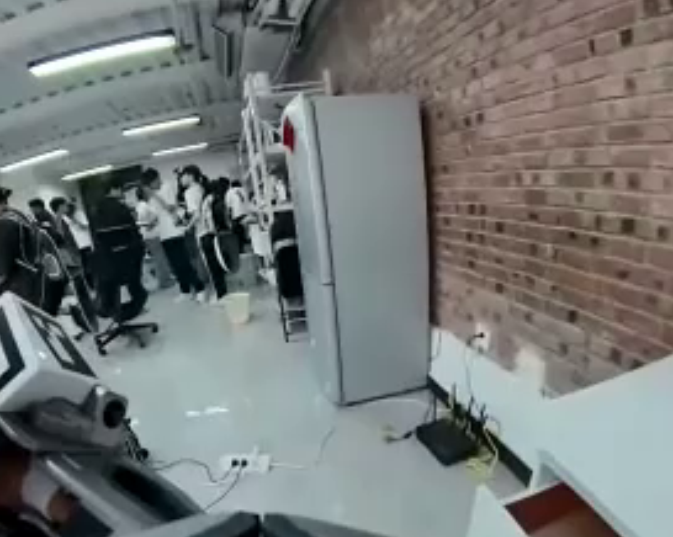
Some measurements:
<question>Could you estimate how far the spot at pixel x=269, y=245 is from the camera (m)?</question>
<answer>2.946 m</answer>
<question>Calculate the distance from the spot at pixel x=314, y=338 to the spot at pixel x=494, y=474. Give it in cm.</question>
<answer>118.4 cm</answer>
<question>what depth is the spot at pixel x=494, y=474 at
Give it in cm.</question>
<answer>133.8 cm</answer>
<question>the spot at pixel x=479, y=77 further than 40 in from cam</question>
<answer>yes</answer>
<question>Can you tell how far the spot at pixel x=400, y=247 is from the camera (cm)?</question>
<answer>182.3 cm</answer>
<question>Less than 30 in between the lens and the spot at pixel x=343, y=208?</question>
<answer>no</answer>
